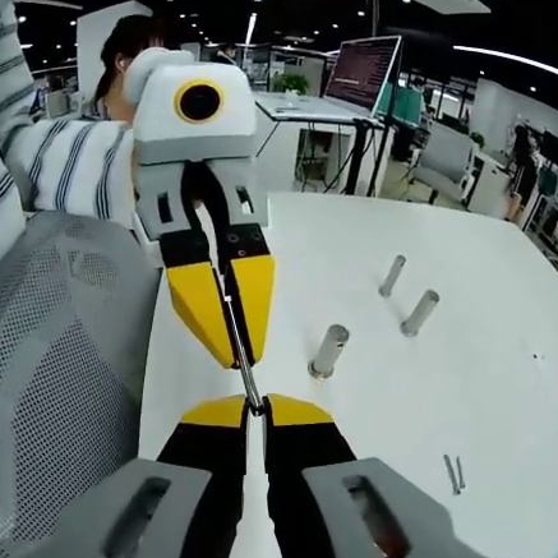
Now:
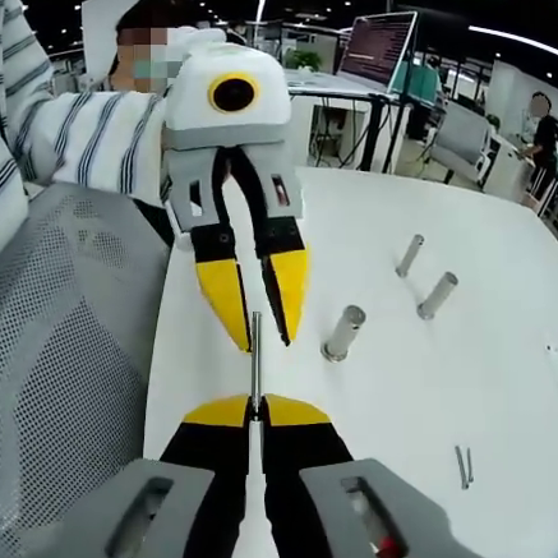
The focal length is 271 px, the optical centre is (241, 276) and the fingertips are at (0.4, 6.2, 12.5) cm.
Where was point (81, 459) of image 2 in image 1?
[77, 471]
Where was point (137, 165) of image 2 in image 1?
[111, 192]
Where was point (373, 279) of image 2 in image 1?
[357, 299]
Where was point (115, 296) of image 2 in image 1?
[107, 317]
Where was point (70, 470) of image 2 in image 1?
[67, 482]
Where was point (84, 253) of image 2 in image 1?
[76, 273]
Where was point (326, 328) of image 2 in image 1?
[311, 348]
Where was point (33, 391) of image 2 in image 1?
[30, 404]
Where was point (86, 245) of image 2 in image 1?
[76, 266]
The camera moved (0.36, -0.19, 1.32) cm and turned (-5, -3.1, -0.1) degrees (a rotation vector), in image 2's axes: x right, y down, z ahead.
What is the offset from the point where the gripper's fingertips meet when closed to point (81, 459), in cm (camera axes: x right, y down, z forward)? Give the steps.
Same point in image 1: (77, 471)
Lens distortion: too large to triangulate
Depth ≈ 16.4 cm
Right of the camera ≈ -14.1 cm
Down from the camera ≈ 16.0 cm
From the fingertips = (right, down, depth) - fingertips = (-14.1, 16.0, 16.4) - (0.4, 6.2, 12.5) = (-14.5, 9.8, 3.9) cm
Between the fingers? no
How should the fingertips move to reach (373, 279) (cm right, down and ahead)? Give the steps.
Same point in image 1: (357, 299)
Lens distortion: too large to triangulate
Depth ≈ 31.4 cm
Right of the camera ≈ 16.6 cm
Down from the camera ≈ 0.3 cm
From the fingertips = (right, down, depth) - fingertips = (16.6, 0.3, 31.4) - (0.4, 6.2, 12.5) = (16.2, -5.9, 18.9) cm
Between the fingers? no
